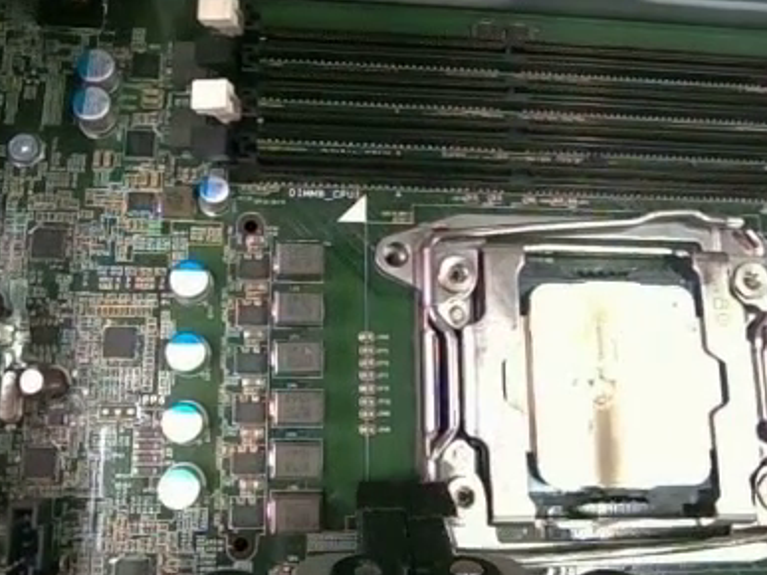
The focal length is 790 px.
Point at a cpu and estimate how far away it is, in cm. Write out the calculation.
Position in the image: (617, 377)
Opposite edges: (621, 281), (626, 489)
Span in the image = sqrt((626 - 621)^2 + (489 - 281)^2) = 208 px
Physical span: about 4.4 cm
Distance = focal length * physical span / span in the image = 790 * 4.4 / 208 = 16.7 cm
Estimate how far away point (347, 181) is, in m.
0.18
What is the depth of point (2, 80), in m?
0.18
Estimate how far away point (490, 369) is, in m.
0.17
